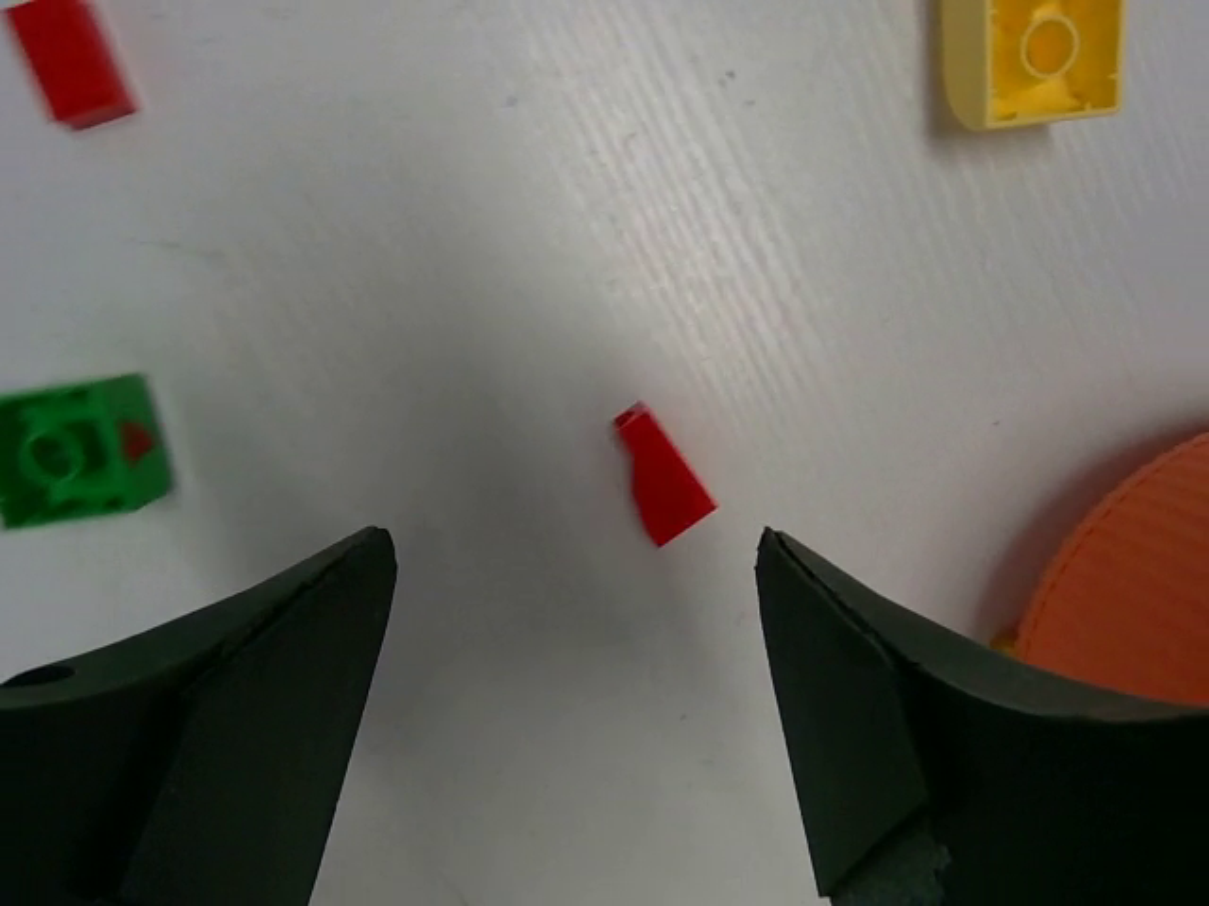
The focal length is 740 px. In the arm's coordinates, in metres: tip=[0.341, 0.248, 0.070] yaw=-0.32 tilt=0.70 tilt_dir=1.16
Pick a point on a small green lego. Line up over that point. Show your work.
Small green lego: at (82, 444)
Spot straight below the gripper: (568, 486)
Offset right in the picture ≈ -0.116 m
Offset up in the picture ≈ 0.015 m
Picture right, in the arm's axes = (cos(yaw), sin(yaw)) = (cos(-0.32), sin(-0.32)) = (0.949, -0.315)
Picture up, in the arm's axes = (-sin(yaw), cos(yaw)) = (0.315, 0.949)
Move = offset right × picture right + offset up × picture up = -0.116 × (0.949, -0.315) + 0.015 × (0.315, 0.949) = (-0.105, 0.051) m
New position = tip + move = (0.341, 0.248) + (-0.105, 0.051) = (0.236, 0.299) m
Distance to move = √((-0.105)² + 0.051²) = 0.117 m
Lined up to begin with (within 0.02 m)? 0.117 ≥ 0.02, so no
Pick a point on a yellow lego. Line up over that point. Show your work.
Yellow lego: at (1026, 61)
Spot straight below the gripper: (568, 486)
Offset right in the picture ≈ 0.102 m
Offset up in the picture ≈ 0.102 m
Picture right, in the arm's axes = (cos(yaw), sin(yaw)) = (cos(-0.32), sin(-0.32)) = (0.949, -0.315)
Picture up, in the arm's axes = (-sin(yaw), cos(yaw)) = (0.315, 0.949)
Move = offset right × picture right + offset up × picture up = 0.102 × (0.949, -0.315) + 0.102 × (0.315, 0.949) = (0.129, 0.065) m
New position = tip + move = (0.341, 0.248) + (0.129, 0.065) = (0.470, 0.313) m
Distance to move = √(0.129² + 0.065²) = 0.144 m
Lined up to begin with (within 0.02 m)? 0.144 ≥ 0.02, so no
